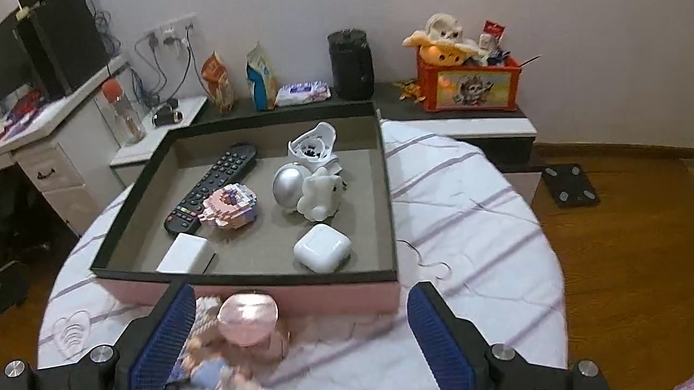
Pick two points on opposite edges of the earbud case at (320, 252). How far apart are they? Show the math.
True size ≈ 4.2 cm
Endpoints: (306, 267), (340, 233)
Size in pixels = √((340 − 306)² + (267 − 233)²) = 48 px
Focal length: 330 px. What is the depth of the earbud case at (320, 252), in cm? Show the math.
Distance from the camera = focal length × true size ÷ size in pixels = 330 × 4.2 ÷ 48 = 28.9 cm
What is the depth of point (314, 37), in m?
1.082
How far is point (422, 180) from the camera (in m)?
0.340
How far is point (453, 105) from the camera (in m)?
0.947
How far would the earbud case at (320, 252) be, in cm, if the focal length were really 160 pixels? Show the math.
Distance from the camera = focal length × true size ÷ size in pixels = 160 × 4.2 ÷ 48 = 14.0 cm
